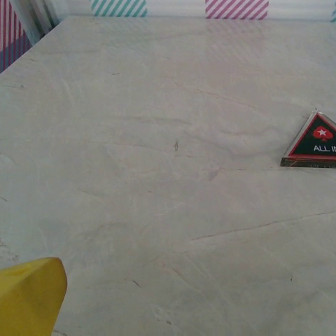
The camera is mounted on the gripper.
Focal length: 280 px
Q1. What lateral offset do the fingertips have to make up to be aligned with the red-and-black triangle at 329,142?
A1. right: 3.8 inches

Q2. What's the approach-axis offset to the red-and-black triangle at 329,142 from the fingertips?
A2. 5.0 inches

